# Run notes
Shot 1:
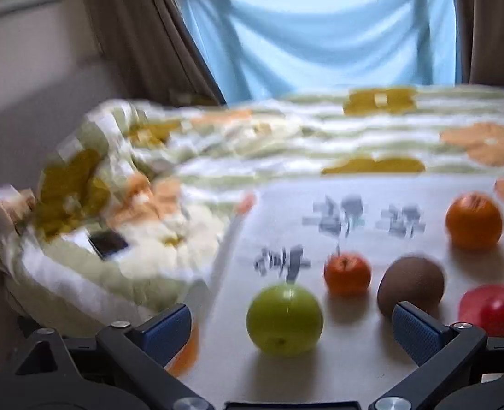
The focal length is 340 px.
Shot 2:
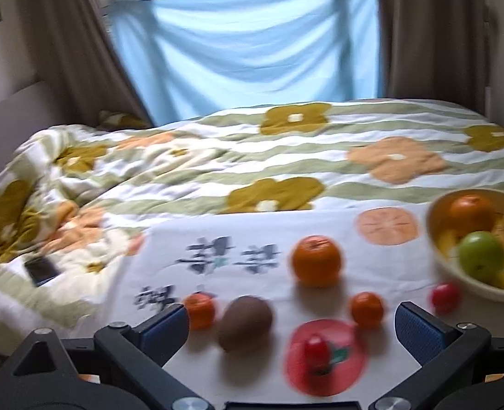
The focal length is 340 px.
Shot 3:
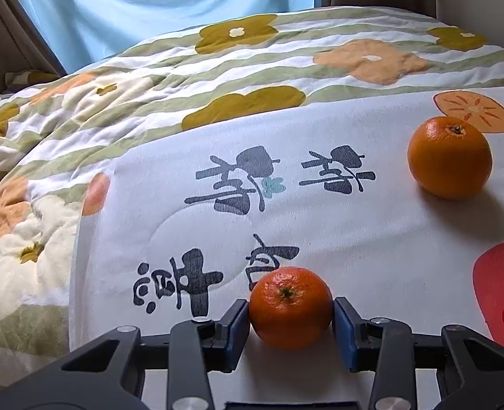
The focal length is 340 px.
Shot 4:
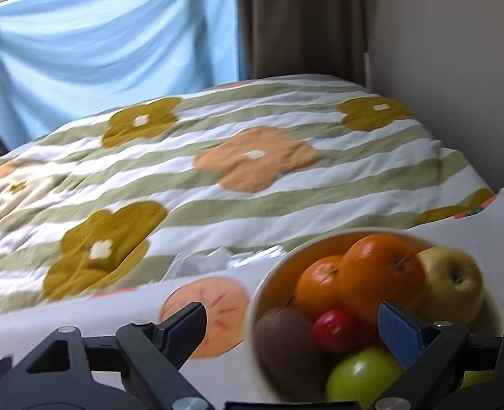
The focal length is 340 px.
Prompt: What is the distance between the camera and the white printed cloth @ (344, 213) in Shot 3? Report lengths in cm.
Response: 20.9

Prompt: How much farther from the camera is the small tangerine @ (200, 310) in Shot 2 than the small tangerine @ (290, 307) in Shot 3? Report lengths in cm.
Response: 19.8

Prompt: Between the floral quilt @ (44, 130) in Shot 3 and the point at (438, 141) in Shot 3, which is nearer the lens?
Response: point at (438, 141) in Shot 3

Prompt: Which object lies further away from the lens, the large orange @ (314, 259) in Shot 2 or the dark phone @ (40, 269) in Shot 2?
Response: dark phone

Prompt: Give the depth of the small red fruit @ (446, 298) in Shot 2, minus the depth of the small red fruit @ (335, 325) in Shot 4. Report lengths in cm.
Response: 9.2

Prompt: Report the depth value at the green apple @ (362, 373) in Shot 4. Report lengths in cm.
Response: 17.3

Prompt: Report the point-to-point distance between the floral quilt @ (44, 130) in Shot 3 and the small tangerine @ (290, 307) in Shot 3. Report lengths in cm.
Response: 92.7

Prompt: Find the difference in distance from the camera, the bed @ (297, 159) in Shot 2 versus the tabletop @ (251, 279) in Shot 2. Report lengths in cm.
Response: 62.5

